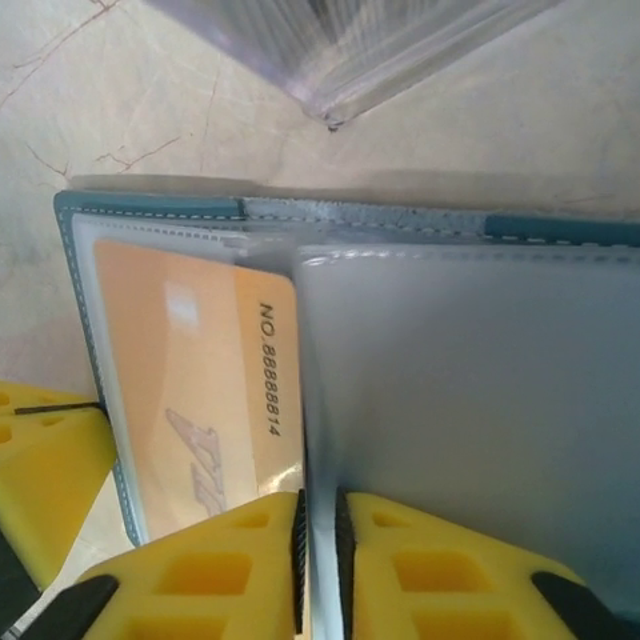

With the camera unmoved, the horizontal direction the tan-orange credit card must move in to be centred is right.
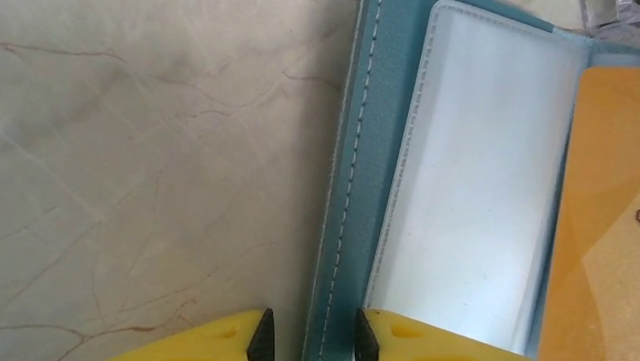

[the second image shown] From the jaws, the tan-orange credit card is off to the right as seen in the photo.
